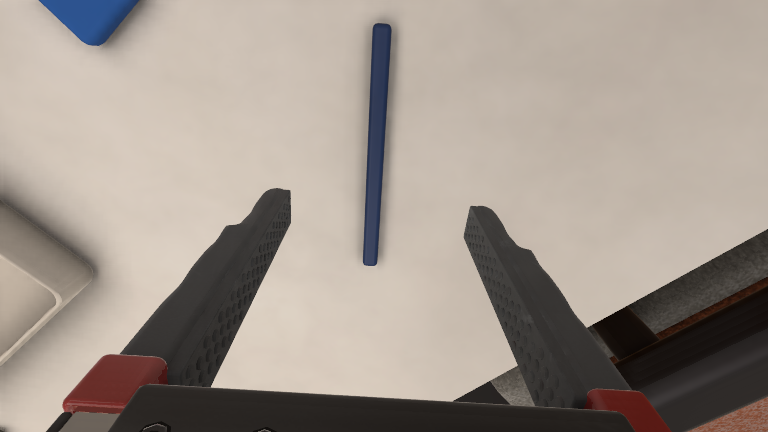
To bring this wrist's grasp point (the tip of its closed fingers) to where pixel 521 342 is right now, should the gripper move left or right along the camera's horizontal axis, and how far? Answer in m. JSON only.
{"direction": "right", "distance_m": 0.041}

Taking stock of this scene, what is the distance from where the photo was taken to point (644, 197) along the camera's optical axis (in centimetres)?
25.6

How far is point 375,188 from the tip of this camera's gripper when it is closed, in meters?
0.076

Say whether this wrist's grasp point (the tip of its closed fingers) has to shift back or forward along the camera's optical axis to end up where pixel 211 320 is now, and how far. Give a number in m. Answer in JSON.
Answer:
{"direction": "back", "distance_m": 0.082}

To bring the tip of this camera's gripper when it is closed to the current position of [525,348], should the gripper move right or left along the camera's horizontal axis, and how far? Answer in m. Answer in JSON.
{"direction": "right", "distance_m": 0.041}

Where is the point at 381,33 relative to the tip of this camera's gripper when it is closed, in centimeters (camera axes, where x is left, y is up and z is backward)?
(-0.1, 10.2, -3.6)

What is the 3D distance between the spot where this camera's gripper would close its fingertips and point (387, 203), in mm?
88

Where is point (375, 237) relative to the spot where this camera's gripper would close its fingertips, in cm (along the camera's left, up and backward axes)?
(0.4, -1.6, -9.0)

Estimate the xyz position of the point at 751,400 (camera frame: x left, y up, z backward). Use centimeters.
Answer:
(-34.7, -17.4, -34.3)

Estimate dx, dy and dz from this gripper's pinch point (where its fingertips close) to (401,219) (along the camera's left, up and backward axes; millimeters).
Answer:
(-14, -3, -93)

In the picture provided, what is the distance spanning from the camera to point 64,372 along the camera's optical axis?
1.049 ft

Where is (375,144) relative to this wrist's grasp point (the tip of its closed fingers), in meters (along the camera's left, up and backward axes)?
(0.003, 0.044, -0.062)

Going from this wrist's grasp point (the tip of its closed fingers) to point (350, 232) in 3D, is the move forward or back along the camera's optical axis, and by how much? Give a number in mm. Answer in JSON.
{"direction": "forward", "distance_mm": 97}

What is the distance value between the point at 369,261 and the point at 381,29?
0.152 metres

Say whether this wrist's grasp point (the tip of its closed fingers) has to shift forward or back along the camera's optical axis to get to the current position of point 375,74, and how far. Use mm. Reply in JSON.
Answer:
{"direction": "forward", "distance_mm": 45}

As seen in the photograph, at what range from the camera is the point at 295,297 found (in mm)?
289

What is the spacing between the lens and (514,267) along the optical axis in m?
0.121

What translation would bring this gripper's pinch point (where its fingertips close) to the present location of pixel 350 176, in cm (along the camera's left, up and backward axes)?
(2.1, 2.6, -7.9)
